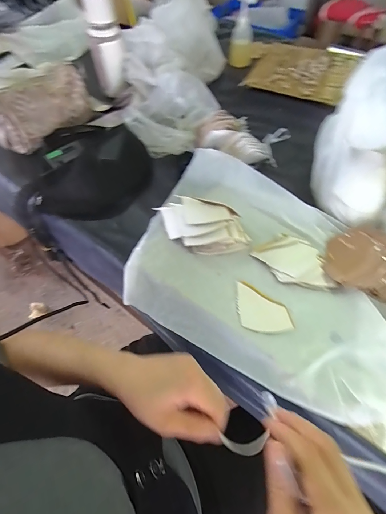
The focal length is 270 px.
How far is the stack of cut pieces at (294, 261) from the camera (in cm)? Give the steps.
Edge pixels: (279, 236), (335, 288)
True size ≈ 12.7 cm
Size in the image = √((335 - 279)² + (288 - 236)²) = 76 px
Distance from the camera = focal length × true size / size in the image = 270 × 12.7 / 76 = 45.1 cm
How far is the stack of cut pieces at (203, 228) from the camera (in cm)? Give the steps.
Edge pixels: (163, 224), (249, 236)
True size ≈ 15.4 cm
Size in the image = √((249 - 163)² + (236 - 224)²) = 87 px
Distance from the camera = focal length × true size / size in the image = 270 × 15.4 / 87 = 47.8 cm
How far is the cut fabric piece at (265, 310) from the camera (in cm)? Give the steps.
Edge pixels: (236, 296), (293, 329)
True size ≈ 10.2 cm
Size in the image = √((293 - 236)² + (329 - 296)²) = 66 px
Distance from the camera = focal length × true size / size in the image = 270 × 10.2 / 66 = 41.7 cm
